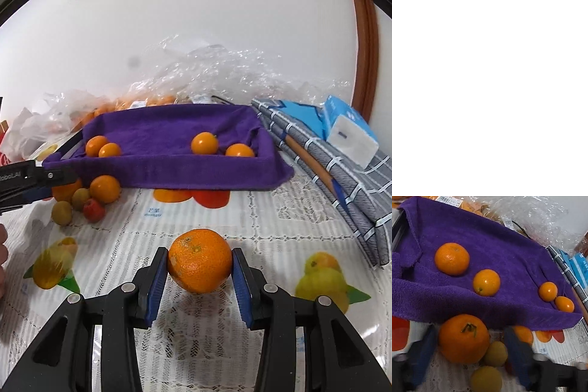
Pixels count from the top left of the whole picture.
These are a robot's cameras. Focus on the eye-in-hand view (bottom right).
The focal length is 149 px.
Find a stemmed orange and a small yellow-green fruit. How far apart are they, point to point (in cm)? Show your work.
Stemmed orange: at (463, 337), depth: about 10.3 cm
Small yellow-green fruit: at (495, 353), depth: about 12.3 cm
Gap across the image: about 3.5 cm
Depth gap = 12.3 - 10.3 = 2.0 cm
Total distance = sqrt(gap across the image^2 + depth gap^2) = sqrt(3.5^2 + 2.0^2) = 4.0 cm
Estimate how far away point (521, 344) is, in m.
0.089
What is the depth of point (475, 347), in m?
0.105
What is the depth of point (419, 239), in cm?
18.6
